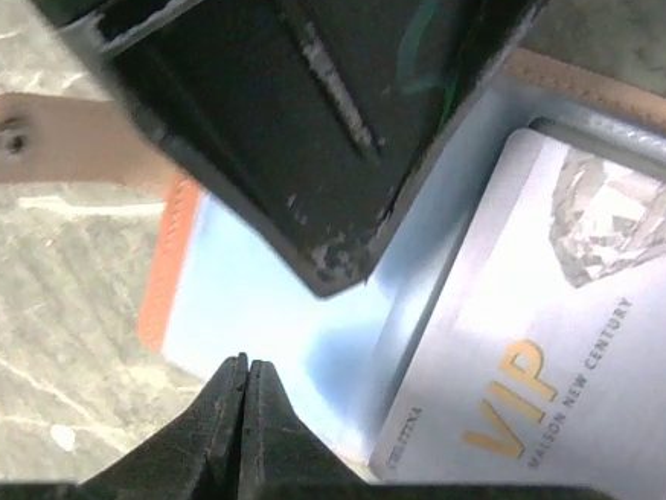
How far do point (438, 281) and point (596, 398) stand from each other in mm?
41

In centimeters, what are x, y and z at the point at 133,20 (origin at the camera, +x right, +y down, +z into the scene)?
(-2.2, -2.5, 7.1)

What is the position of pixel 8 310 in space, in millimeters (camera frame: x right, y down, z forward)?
(-110, 20, 213)

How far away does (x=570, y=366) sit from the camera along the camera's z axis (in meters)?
0.126

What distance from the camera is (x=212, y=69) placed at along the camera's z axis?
0.089m

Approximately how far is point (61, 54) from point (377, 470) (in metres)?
0.140

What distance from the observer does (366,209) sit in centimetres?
12.1

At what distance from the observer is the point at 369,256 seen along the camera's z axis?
0.130 metres

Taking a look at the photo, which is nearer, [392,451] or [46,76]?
[392,451]

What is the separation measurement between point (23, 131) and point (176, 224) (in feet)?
0.142

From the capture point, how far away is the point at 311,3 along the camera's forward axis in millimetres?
88

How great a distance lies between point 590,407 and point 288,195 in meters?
0.068

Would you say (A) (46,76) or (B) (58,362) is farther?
(B) (58,362)

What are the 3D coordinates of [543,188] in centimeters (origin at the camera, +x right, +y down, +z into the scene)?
(3.8, -1.1, 12.7)

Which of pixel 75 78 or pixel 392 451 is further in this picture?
pixel 75 78

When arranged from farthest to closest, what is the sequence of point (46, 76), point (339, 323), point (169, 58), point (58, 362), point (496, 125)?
point (58, 362), point (46, 76), point (339, 323), point (496, 125), point (169, 58)

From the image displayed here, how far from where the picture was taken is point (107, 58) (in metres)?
0.073

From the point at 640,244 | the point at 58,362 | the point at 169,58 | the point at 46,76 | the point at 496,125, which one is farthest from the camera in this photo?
the point at 58,362

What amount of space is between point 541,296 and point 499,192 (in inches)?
0.84

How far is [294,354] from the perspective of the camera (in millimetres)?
167

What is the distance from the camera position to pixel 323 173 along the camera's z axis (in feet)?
0.363

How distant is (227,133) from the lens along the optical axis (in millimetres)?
98

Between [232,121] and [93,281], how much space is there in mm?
119
